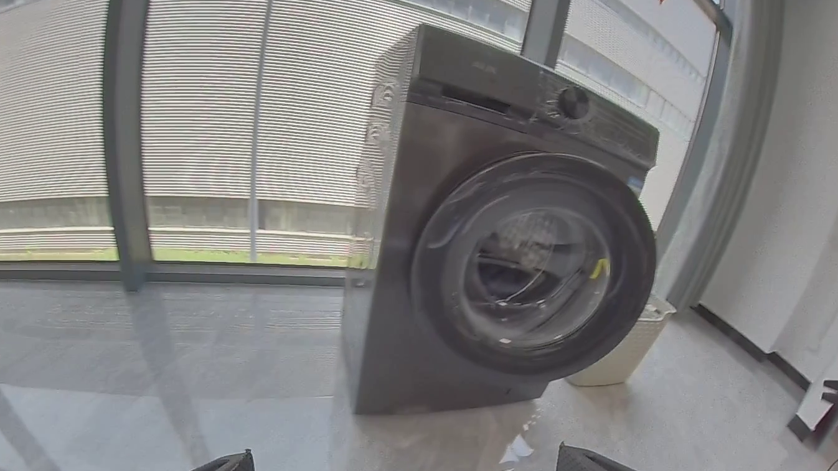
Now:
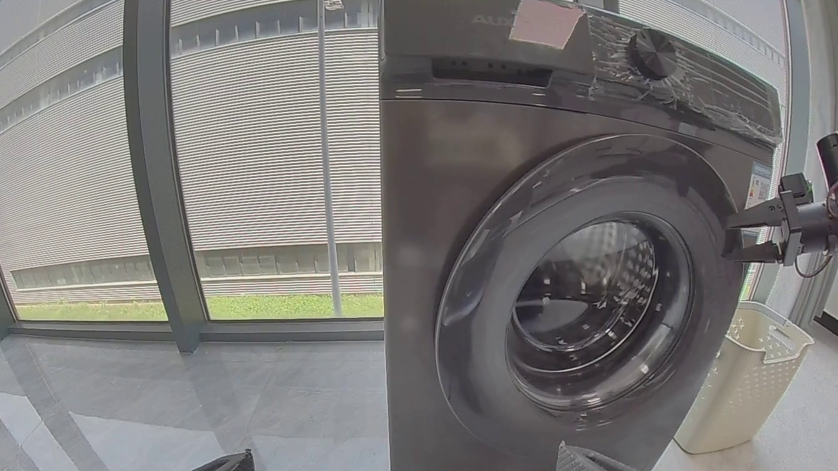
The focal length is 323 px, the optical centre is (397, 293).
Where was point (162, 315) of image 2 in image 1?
[108, 255]
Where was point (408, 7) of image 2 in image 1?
[436, 47]
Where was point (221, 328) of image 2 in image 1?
[165, 268]
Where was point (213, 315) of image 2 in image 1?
[157, 256]
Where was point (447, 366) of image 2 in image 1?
[417, 283]
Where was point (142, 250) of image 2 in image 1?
[88, 187]
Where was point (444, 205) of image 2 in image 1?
[431, 175]
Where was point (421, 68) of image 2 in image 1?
[434, 89]
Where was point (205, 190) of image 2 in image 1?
[165, 132]
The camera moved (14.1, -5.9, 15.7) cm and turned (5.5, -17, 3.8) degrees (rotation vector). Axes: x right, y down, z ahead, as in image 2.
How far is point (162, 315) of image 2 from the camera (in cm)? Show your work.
Match in image 1: (108, 255)
Lens distortion: too large to triangulate
Depth by eye ≈ 120.9 cm
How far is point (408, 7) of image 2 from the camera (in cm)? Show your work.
Match in image 1: (436, 47)
Lens distortion: too large to triangulate
Depth by eye ≈ 23.8 cm
